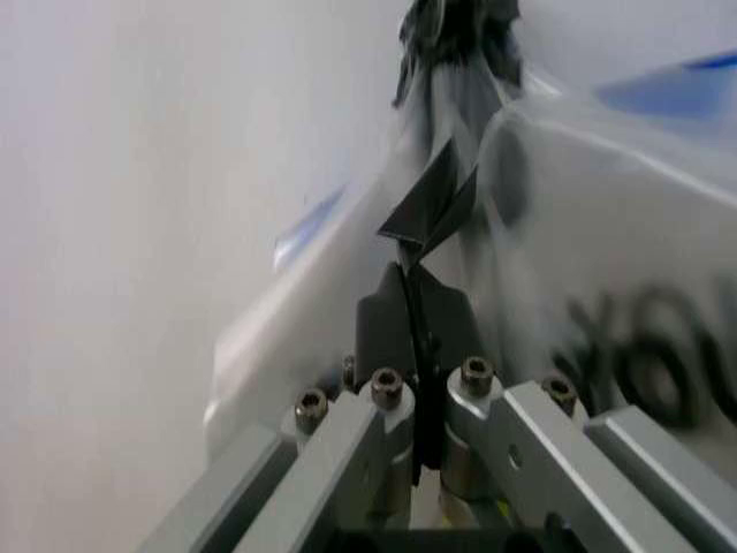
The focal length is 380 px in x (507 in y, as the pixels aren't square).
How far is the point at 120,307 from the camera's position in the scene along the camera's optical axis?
1.361 feet

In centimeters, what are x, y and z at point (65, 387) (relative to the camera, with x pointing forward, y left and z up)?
(47.9, 38.6, -10.6)

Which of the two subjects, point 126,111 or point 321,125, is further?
point 126,111

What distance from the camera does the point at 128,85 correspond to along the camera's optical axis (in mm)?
383

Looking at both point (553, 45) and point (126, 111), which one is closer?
point (553, 45)

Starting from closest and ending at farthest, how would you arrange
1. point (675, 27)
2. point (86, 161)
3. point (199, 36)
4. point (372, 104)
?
point (675, 27) < point (372, 104) < point (199, 36) < point (86, 161)

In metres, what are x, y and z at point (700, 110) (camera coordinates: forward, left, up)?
(0.181, -0.165, 0.061)

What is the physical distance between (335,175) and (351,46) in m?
0.070

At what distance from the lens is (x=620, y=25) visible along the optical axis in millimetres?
201

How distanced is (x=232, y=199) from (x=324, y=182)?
0.317ft

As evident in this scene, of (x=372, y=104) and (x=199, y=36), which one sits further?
(x=199, y=36)

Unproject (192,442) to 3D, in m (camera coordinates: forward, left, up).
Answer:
(0.376, 0.173, -0.125)

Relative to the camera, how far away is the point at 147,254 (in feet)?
1.271

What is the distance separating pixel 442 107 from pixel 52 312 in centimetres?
53.5

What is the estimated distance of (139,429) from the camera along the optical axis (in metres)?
0.414

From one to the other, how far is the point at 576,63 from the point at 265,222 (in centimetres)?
23.7

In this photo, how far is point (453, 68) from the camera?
19.9 cm

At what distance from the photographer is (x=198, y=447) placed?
37.2 cm

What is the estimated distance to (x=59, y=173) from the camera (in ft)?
1.473

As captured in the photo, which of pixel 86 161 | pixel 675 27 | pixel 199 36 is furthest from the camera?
pixel 86 161

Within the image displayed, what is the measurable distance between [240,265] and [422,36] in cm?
21.2

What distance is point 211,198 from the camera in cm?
34.2
